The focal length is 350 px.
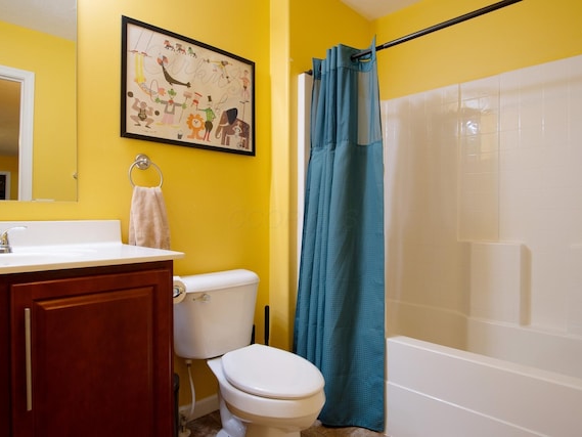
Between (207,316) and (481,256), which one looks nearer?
(207,316)

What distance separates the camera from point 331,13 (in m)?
2.32

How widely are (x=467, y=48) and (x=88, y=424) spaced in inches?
106

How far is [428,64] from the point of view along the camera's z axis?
2.42 meters

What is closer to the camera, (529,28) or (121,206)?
(121,206)

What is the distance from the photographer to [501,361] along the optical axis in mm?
1394

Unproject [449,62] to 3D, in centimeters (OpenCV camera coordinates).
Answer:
(105, -103, 232)

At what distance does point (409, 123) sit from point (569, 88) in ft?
2.83

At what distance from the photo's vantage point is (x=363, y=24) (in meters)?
2.63

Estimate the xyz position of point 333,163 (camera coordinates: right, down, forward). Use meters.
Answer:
(0.22, -0.28, 1.79)

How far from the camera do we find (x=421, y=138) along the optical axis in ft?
7.73

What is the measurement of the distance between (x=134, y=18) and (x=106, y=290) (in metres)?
1.24

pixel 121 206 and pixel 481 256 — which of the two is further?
pixel 481 256

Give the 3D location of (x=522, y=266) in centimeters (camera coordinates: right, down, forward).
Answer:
(129, 27, 195)

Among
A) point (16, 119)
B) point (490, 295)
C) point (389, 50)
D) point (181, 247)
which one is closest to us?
point (16, 119)

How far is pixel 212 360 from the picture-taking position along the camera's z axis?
1.56 metres

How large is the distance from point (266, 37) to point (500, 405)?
217 cm

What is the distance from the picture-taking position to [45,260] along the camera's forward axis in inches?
38.8

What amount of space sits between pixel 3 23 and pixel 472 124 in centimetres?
235

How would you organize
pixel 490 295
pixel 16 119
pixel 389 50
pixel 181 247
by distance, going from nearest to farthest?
pixel 16 119, pixel 181 247, pixel 490 295, pixel 389 50

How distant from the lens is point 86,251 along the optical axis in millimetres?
1277

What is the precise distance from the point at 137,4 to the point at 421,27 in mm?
1854

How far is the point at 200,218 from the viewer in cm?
180
